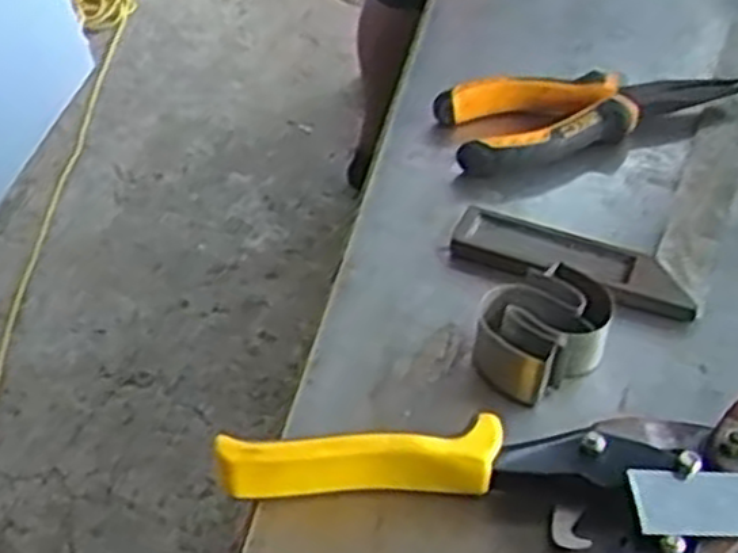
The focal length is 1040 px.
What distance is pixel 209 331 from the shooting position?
145.5 centimetres

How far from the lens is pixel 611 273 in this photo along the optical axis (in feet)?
1.520

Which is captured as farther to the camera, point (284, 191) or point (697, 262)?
point (284, 191)

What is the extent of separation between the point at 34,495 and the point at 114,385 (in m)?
0.181

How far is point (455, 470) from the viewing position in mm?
376

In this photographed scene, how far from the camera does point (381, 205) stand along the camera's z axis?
19.97 inches

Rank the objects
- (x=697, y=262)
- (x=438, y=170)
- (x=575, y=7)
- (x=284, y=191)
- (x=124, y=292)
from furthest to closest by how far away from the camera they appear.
1. (x=284, y=191)
2. (x=124, y=292)
3. (x=575, y=7)
4. (x=438, y=170)
5. (x=697, y=262)

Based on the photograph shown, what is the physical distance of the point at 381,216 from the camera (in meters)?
0.502

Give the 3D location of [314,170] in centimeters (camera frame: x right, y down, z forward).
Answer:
(-9.2, -17.8, 173.0)

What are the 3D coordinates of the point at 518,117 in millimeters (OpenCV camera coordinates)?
(79, -84, 546)

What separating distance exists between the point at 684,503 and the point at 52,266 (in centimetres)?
128.5

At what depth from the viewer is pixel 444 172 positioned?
522mm

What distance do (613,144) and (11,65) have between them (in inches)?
60.65

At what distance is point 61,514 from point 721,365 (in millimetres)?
980

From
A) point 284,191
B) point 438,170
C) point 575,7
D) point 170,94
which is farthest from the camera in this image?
point 170,94

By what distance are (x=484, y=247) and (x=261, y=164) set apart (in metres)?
1.226

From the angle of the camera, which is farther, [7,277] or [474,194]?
[7,277]

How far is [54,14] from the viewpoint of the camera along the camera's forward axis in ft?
5.897

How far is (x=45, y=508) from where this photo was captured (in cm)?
123.6

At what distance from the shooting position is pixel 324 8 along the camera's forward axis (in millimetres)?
2029

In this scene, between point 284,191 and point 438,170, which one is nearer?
point 438,170

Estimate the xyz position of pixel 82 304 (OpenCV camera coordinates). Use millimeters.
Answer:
(-405, 39, 1461)

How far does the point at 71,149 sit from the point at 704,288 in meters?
1.420
